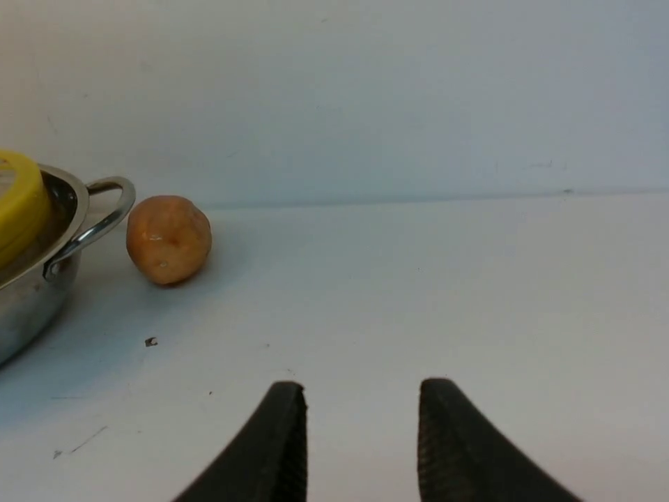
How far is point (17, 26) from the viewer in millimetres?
537

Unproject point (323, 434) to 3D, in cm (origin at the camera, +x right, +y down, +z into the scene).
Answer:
(-0.6, 10.0, 34.2)

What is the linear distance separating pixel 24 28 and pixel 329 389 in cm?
40.5

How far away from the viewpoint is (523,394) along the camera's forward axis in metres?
0.35

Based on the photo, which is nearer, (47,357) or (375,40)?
(47,357)

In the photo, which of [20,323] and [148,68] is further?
[148,68]

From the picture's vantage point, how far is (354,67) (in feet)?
1.74

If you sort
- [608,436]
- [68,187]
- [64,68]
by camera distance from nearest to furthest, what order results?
[608,436] → [68,187] → [64,68]

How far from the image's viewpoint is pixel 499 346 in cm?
39.4

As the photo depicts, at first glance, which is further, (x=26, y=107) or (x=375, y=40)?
(x=26, y=107)

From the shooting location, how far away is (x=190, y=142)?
1.903ft

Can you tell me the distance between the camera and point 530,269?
1.535ft

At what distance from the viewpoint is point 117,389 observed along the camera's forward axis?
0.39 meters

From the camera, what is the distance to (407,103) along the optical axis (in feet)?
1.78

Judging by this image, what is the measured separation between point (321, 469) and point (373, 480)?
1.07 inches

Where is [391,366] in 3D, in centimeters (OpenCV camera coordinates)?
(3.5, 7.1, 38.6)

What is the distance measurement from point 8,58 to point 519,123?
44.3cm

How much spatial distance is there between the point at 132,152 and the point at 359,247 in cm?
23.8

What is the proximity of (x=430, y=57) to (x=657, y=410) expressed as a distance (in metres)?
0.32

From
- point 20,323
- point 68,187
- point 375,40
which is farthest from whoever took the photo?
point 375,40

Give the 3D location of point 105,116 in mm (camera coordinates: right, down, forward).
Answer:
(-205, -121, 573)

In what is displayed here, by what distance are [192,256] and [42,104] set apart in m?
0.23

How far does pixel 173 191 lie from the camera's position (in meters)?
0.61
